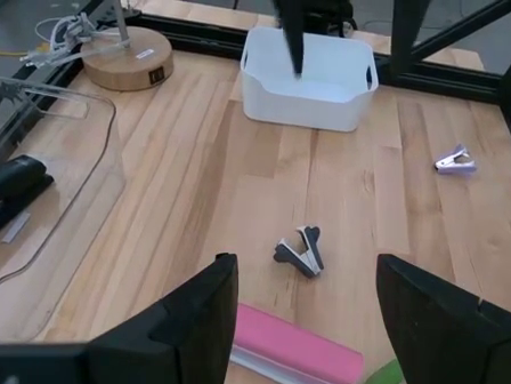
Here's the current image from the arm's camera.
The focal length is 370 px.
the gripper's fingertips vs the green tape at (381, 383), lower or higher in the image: higher
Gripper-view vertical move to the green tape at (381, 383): down
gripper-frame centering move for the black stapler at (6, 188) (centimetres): 30.4 left and 5.8 down
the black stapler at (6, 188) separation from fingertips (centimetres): 41.9
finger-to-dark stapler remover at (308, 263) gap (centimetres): 30.3
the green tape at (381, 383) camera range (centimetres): 33.1
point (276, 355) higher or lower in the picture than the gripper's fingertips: lower
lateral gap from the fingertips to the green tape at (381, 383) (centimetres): 8.4 right
